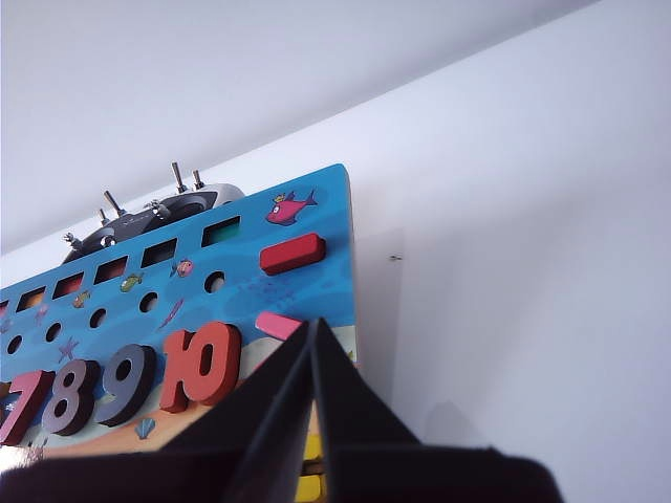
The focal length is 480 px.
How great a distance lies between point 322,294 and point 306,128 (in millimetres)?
378

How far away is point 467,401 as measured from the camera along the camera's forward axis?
19.0 cm

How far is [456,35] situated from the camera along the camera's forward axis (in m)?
0.490

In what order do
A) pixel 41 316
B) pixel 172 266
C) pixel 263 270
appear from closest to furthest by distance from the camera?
1. pixel 263 270
2. pixel 172 266
3. pixel 41 316

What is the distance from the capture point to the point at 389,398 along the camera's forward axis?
0.209 meters

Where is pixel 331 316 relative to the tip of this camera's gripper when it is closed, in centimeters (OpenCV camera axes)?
(0.4, 0.4, 6.9)

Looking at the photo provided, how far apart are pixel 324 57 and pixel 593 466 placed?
0.469m

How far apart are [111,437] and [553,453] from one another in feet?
0.635

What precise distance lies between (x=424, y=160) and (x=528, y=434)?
0.235 m

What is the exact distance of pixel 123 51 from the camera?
0.523 metres

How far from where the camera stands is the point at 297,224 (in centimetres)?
24.4

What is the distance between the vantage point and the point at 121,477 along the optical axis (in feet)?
0.195

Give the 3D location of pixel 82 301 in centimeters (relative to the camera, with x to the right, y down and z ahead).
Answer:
(-16.0, 3.1, 29.4)

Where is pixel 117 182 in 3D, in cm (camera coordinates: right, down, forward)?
(-30.6, -9.3, 65.3)

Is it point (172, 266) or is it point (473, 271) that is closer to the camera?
point (473, 271)

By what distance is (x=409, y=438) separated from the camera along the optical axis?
0.083m

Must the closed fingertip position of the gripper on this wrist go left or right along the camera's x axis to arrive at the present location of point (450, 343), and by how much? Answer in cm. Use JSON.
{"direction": "right", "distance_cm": 5.7}

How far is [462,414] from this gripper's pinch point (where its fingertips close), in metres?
0.084

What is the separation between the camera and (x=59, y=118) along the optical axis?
23.10 inches

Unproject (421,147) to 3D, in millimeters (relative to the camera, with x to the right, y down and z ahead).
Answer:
(63, -82, 377)

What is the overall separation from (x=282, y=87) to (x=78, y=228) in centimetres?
34.7

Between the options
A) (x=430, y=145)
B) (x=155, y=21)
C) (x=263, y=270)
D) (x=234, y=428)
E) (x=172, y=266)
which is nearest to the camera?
(x=234, y=428)

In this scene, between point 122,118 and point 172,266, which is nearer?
point 172,266

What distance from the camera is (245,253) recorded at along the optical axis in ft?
0.821

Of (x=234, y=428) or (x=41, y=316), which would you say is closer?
(x=234, y=428)

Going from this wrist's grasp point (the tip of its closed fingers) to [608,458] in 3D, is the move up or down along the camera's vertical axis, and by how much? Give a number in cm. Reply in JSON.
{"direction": "down", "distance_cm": 4.0}

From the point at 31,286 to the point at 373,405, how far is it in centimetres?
32.2
